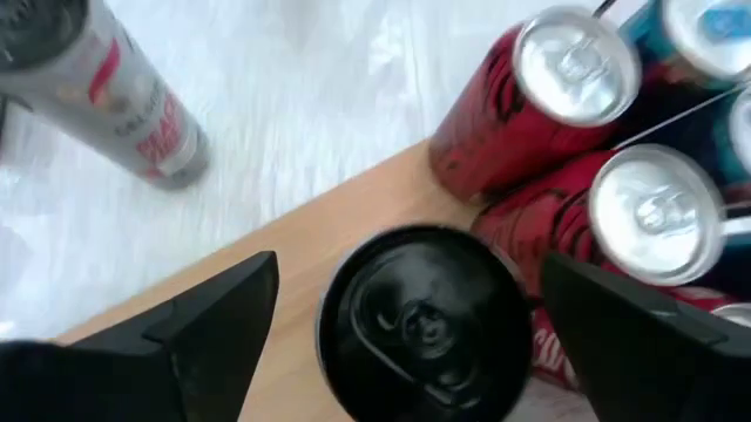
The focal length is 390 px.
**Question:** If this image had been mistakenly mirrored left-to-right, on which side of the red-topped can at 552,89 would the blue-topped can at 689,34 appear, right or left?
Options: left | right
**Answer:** left

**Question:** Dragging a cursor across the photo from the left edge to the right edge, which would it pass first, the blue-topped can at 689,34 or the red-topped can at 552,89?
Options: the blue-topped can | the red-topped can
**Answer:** the red-topped can

